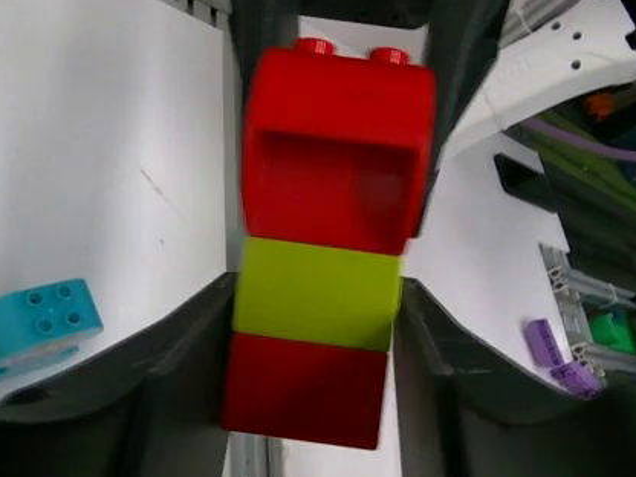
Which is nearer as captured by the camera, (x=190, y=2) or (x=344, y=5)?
(x=344, y=5)

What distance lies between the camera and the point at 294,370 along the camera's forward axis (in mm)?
119

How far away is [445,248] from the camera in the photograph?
747 mm

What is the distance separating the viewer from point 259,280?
0.119 metres

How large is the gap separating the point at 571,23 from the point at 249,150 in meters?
0.408

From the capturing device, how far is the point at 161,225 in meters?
0.501

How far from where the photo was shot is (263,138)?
109 millimetres

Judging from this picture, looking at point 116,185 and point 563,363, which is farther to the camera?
point 563,363

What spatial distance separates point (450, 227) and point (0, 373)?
0.558 m

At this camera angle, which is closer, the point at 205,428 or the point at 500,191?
the point at 205,428

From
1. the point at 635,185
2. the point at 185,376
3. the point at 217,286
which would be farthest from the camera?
the point at 635,185

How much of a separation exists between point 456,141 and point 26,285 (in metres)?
0.338

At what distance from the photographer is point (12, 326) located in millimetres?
323

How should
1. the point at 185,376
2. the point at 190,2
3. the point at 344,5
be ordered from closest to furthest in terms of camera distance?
the point at 185,376 → the point at 344,5 → the point at 190,2

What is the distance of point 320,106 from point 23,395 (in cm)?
6.4

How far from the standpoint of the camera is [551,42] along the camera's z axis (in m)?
0.438

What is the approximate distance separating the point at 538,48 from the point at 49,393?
44.8 cm

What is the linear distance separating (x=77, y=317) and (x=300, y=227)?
26.8 centimetres

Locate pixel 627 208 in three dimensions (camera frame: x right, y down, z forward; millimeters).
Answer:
(2016, -195, 3827)

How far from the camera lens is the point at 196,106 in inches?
23.14

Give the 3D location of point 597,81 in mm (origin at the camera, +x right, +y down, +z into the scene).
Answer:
(209, -117, 438)

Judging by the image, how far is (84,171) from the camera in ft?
1.566

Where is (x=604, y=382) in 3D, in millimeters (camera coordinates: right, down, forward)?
(404, 203, 835)
